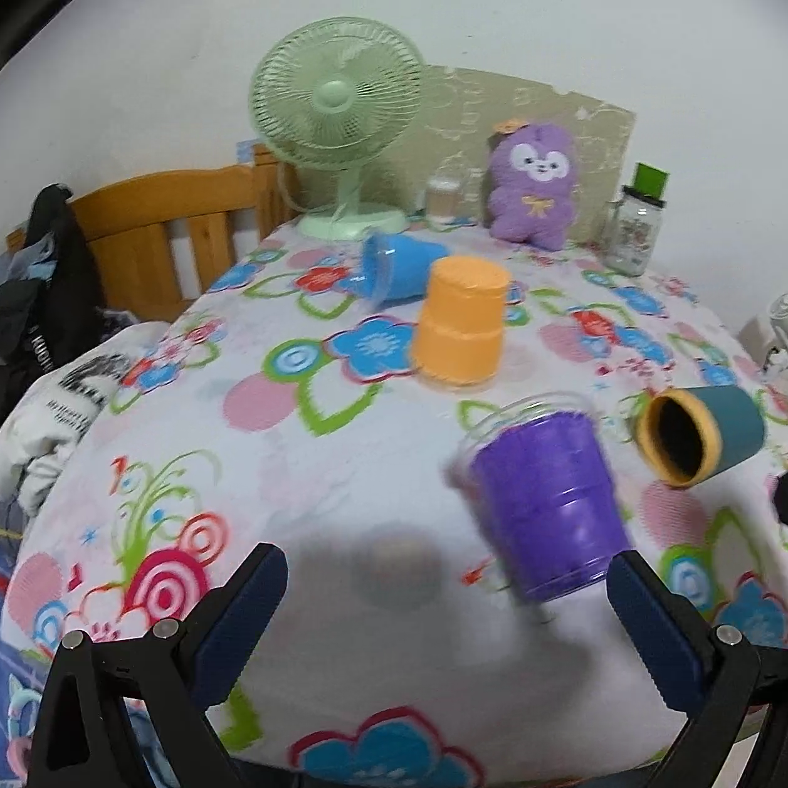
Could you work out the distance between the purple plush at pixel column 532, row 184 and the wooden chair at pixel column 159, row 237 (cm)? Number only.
71.8

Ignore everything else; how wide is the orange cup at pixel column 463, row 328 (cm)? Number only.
5.9

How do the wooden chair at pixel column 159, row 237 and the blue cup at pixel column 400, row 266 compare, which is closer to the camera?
blue cup

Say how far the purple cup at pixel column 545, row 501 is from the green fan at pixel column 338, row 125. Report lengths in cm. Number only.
45.7

